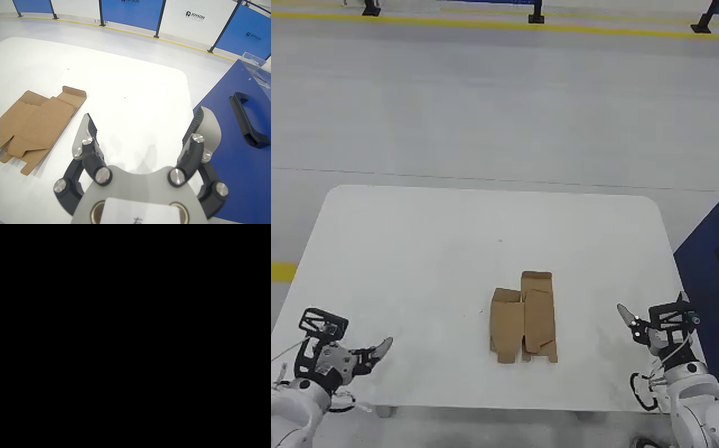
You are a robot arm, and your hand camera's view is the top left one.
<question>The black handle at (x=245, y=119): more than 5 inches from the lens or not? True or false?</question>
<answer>True.</answer>
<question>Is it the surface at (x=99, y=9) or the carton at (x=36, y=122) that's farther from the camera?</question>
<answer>surface at (x=99, y=9)</answer>
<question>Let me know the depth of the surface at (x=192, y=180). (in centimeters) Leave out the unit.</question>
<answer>21.5</answer>
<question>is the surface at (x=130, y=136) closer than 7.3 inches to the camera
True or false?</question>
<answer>False.</answer>
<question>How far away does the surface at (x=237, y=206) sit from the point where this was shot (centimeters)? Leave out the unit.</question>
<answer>16.5</answer>
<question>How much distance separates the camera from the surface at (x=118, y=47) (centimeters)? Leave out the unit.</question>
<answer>207.4</answer>
